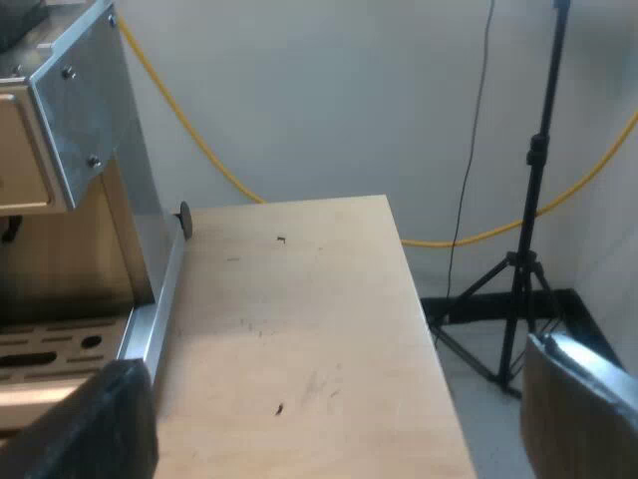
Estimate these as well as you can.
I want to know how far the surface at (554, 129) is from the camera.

Approx. 139.8 cm.

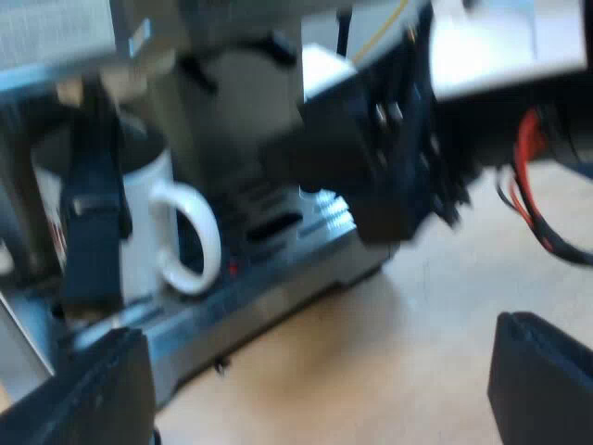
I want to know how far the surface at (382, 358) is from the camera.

Approx. 43.1 cm.

